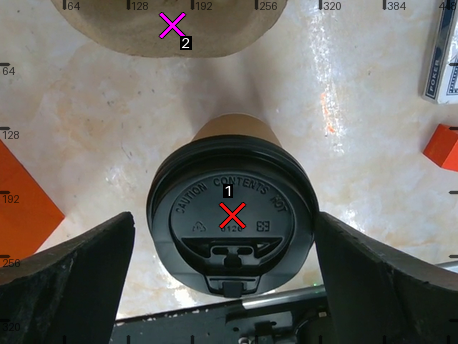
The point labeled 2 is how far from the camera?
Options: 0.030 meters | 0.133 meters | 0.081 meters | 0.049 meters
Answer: 0.133 meters
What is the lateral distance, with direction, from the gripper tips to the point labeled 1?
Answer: Right by 0.004 meters
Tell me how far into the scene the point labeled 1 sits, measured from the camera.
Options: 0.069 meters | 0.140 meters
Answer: 0.140 meters
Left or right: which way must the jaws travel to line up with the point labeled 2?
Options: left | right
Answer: left
